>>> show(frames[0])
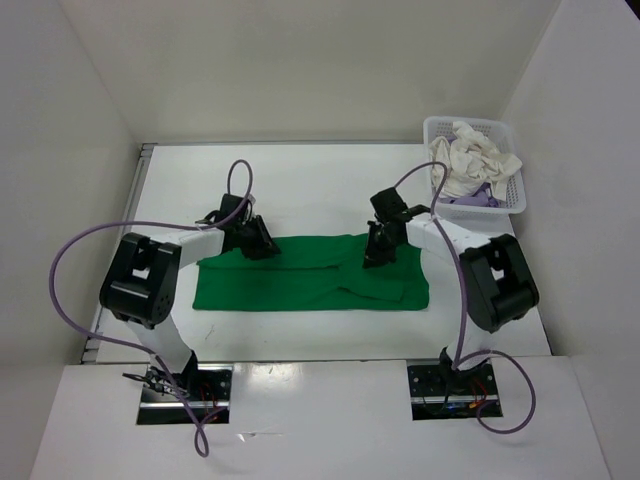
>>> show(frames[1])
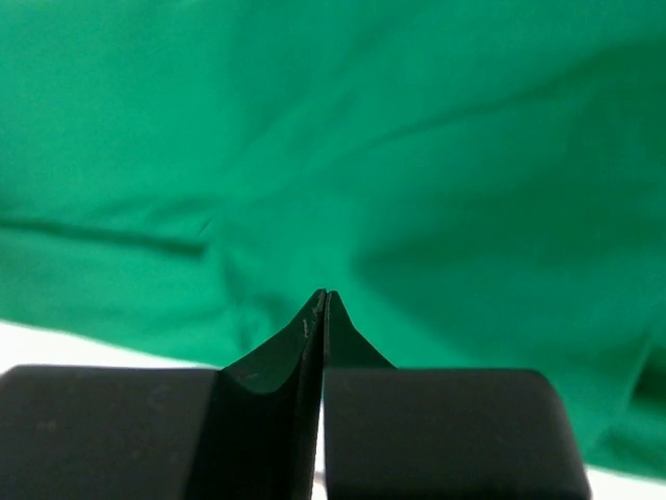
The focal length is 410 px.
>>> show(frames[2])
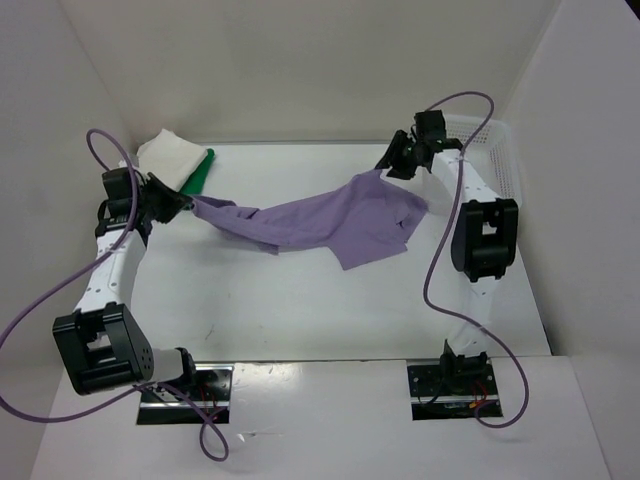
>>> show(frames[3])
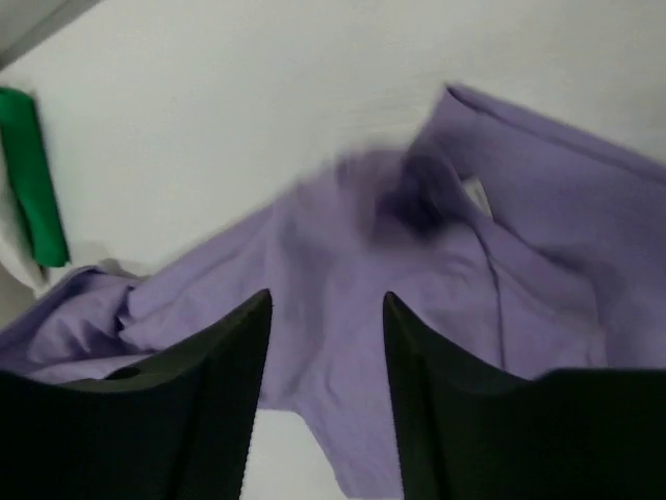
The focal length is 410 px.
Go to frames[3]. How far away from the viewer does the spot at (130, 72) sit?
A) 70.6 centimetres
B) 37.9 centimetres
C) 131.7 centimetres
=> B)
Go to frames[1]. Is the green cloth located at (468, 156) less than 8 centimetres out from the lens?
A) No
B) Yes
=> A)
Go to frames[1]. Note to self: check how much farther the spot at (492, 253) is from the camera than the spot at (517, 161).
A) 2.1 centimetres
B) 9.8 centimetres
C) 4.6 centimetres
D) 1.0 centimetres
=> A)
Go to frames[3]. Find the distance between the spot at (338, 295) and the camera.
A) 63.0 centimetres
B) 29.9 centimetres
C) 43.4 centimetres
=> B)
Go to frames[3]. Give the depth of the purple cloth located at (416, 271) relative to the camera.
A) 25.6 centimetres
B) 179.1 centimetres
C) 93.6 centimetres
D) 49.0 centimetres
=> A)
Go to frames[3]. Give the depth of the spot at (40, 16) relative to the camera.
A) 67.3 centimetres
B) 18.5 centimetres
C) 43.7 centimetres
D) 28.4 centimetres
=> C)
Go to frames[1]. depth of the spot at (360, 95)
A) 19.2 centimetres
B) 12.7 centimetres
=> B)
